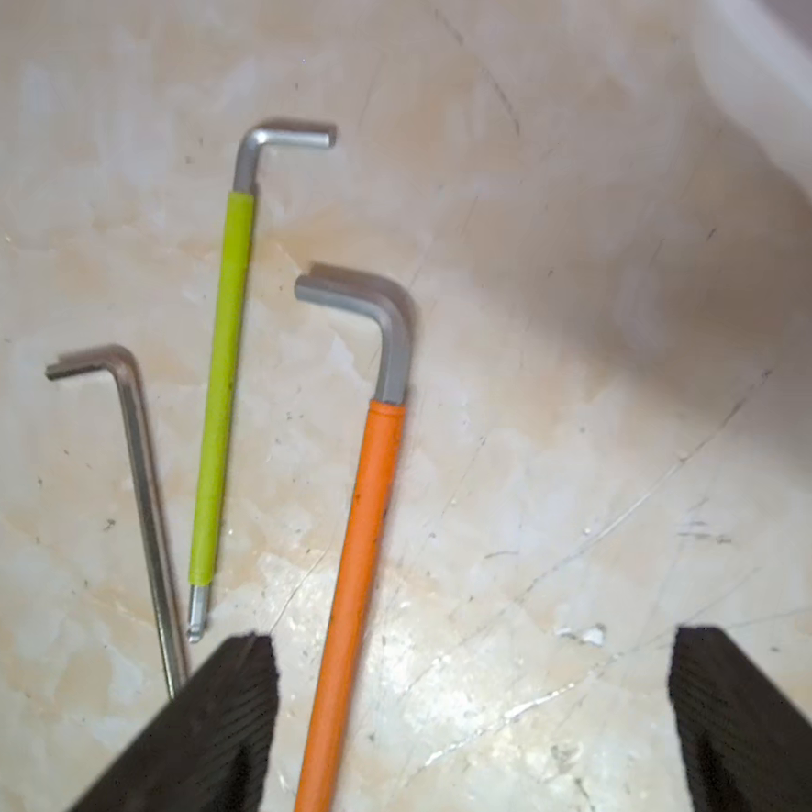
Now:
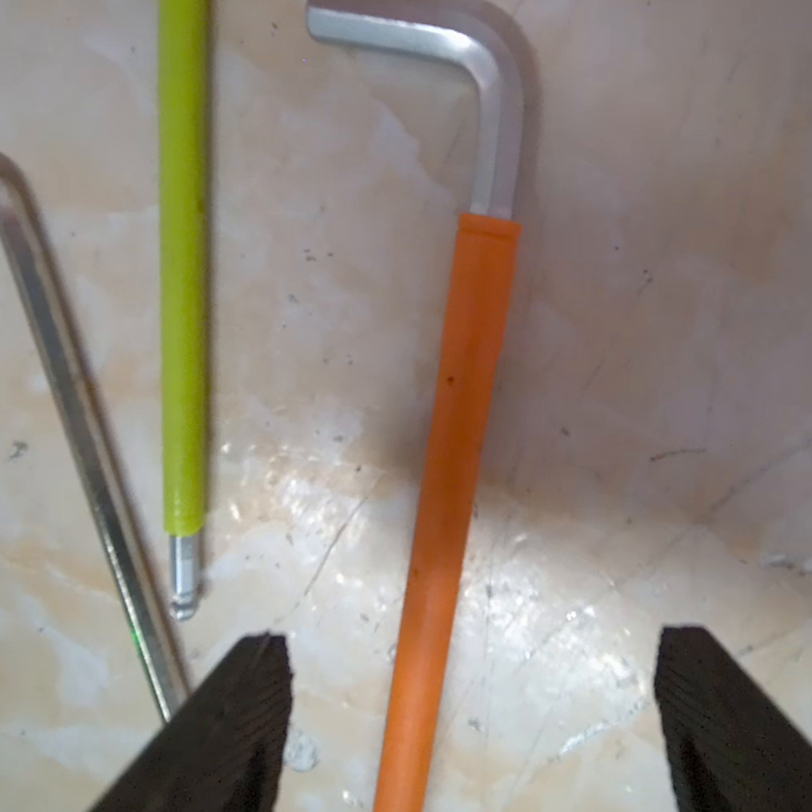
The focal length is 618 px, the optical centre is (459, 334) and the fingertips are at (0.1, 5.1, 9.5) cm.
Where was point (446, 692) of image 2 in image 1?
[353, 712]
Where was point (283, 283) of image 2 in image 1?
[272, 432]
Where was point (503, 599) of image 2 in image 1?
[392, 647]
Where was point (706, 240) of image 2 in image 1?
[516, 421]
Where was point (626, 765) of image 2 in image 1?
[469, 778]
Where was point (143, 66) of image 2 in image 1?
[208, 306]
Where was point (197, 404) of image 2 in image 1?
[215, 501]
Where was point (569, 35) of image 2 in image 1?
[438, 301]
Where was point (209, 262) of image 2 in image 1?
[232, 417]
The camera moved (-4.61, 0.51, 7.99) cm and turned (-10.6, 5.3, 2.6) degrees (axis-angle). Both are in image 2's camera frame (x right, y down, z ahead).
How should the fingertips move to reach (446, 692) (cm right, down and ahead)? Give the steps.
In image 1: (353, 712)
Lens distortion: small
Without the rotation = (353, 712) rotated by (10.6, -5.3, -2.6) degrees = (319, 580)
Shift in x = 319 − 446 = -127 px
Pixels from centre = 319 − 459 = -140 px
Depth = (focal length × move right − pixels from centre × move ahead) ÷ shift = (618 × (-4.61) − (-140) × 7.99) ÷ (-127) = (-2848.98 − (-1118.6)) ÷ (-127) = -1730.38 ÷ (-127) = 13.6 cm
Right of the camera ≈ -0.3 cm
Down from the camera ≈ 7.4 cm
Offset = (right, down, depth) − fingertips = (-0.3, 7.4, 13.6) − (0.1, 5.1, 9.5) = (-0.4, 2.3, 4.1) cm
If I closed now, would that point be between the fingertips? no
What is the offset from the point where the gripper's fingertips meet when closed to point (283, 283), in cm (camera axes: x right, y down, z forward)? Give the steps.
In image 1: (272, 432)
Lens distortion: small
Without the rotation = (272, 432) rotated by (10.6, -5.3, -2.6) degrees = (213, 328)
Shift in x = 213 − 283 = -70 px
Pixels from centre = 213 − 459 = -246 px
Depth = (focal length × move right − pixels from centre × move ahead) ÷ shift = (618 × (-4.61) − (-246) × 7.99) ÷ (-70) = (-2848.98 − (-1965.54)) ÷ (-70) = -883.44 ÷ (-70) = 12.6 cm
Right of the camera = (x − centre x) × depth ÷ focal length = (283 − 459) × 12.6 ÷ 618 = -3.6 cm
Down from the camera = (y − centre y) × depth ÷ focal length = (283 − 334) × 12.6 ÷ 618 = -1.0 cm
Offset = (right, down, depth) − fingertips = (-3.6, -1.0, 12.6) − (0.1, 5.1, 9.5) = (-3.7, -6.1, 3.1) cm
If I closed now, would that point be between the fingertips? no
